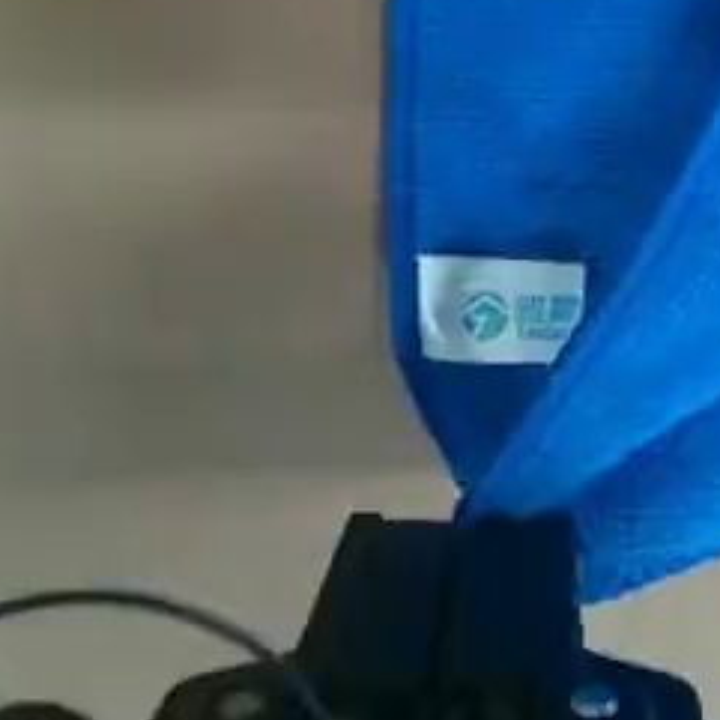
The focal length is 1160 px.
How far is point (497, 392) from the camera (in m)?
0.24
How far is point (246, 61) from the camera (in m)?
0.21
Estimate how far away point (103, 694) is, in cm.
26.4
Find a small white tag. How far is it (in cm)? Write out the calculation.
Pixel: (500, 312)
Edges: (501, 258), (501, 362)
Size in the image = 362 - 258 = 104 px
Physical size ≈ 2.2 cm
Depth = focal length · physical size / size in the image = 1160 · 2.2 / 104 = 24.5 cm
